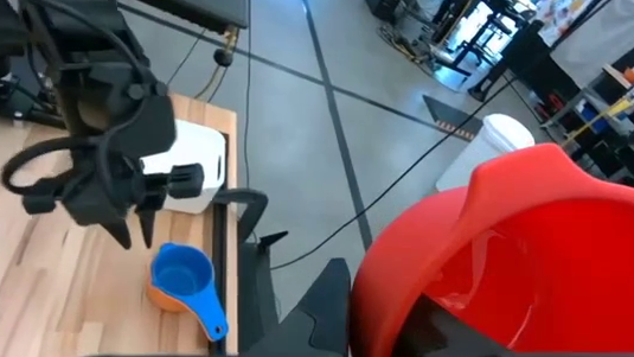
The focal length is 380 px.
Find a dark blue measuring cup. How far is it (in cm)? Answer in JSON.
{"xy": [181, 265], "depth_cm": 55.5}
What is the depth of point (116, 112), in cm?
32.4
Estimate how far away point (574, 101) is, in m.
4.760
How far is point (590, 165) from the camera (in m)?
4.899
